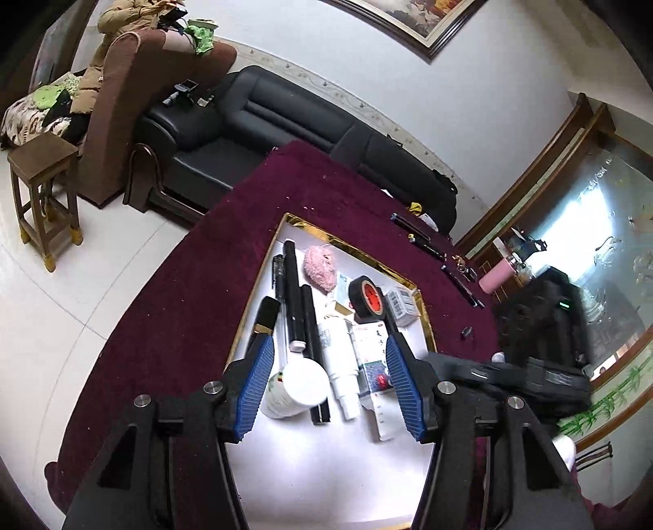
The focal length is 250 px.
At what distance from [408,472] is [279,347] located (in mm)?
188

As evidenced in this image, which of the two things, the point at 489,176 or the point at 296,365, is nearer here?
the point at 296,365

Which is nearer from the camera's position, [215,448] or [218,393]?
[215,448]

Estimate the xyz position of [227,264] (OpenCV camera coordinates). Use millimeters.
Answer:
(-102, -12, 243)

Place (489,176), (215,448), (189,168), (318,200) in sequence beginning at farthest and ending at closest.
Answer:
1. (489,176)
2. (189,168)
3. (318,200)
4. (215,448)

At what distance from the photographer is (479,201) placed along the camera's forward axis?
1.765 meters

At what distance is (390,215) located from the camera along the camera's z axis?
640mm

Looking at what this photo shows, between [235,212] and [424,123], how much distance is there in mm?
1698

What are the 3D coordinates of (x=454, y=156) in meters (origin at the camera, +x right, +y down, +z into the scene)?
(0.951, -0.901, 1.556)

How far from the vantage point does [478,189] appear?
5.596 ft

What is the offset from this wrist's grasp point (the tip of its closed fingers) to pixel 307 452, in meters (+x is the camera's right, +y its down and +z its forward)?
(-0.015, 0.105, 0.032)

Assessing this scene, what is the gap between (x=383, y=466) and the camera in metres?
0.182

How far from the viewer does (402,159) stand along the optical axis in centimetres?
147.0

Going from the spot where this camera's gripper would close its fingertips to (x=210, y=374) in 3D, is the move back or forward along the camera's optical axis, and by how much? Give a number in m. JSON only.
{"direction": "forward", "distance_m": 0.034}

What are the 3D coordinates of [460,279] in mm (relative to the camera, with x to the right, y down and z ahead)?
(392, 10, 666)

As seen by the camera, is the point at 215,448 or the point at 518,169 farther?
the point at 518,169

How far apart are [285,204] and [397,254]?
0.254 meters

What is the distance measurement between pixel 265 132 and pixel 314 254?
4.138 ft

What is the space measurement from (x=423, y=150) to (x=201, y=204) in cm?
151.4

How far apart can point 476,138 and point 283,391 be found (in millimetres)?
2035

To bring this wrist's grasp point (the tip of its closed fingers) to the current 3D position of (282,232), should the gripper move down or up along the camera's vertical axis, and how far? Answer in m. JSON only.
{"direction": "up", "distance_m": 0.089}

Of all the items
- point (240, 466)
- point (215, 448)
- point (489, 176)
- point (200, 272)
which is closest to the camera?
point (215, 448)

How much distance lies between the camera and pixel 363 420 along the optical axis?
20.8 cm

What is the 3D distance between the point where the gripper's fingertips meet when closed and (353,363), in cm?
10.5

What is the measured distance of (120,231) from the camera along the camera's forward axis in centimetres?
91.2

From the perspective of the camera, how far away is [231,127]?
116.9cm

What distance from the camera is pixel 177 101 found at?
0.819 metres
